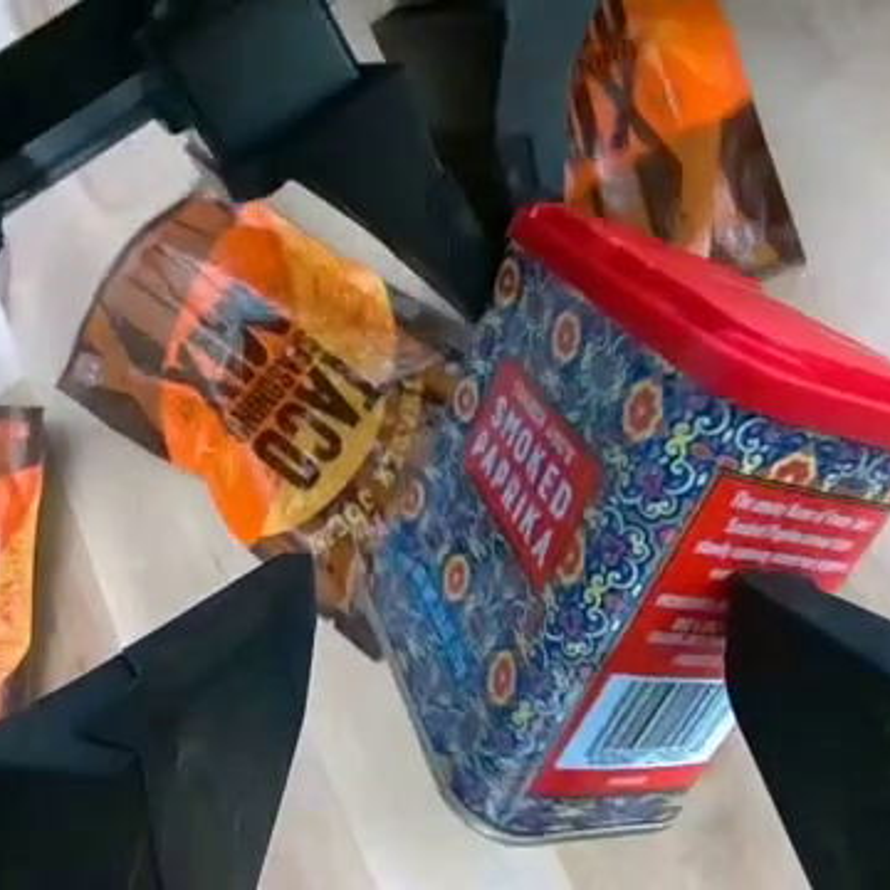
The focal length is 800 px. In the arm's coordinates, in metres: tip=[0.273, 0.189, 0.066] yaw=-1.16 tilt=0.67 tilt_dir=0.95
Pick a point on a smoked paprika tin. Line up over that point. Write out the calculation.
Smoked paprika tin: at (639, 535)
Where the gripper would land: (520, 585)
Error right in the image ≈ 0.018 m
Error up in the image ≈ 0.005 m
Image right, in the arm's axes = (cos(yaw), sin(yaw)) = (cos(-1.16), sin(-1.16)) = (0.399, -0.917)
Image up, in the arm's axes = (-sin(yaw), cos(yaw)) = (0.917, 0.399)
Move = error right × image right + error up × image up = 0.018 × (0.399, -0.917) + 0.005 × (0.917, 0.399) = (0.012, -0.015) m
Target = tip + move = (0.273, 0.189) + (0.012, -0.015) = (0.285, 0.174) m
Distance to move = √(0.012² + (-0.015)²) = 0.019 m
Lined up already (within 0.02 m)? 0.019 < 0.02, so yes
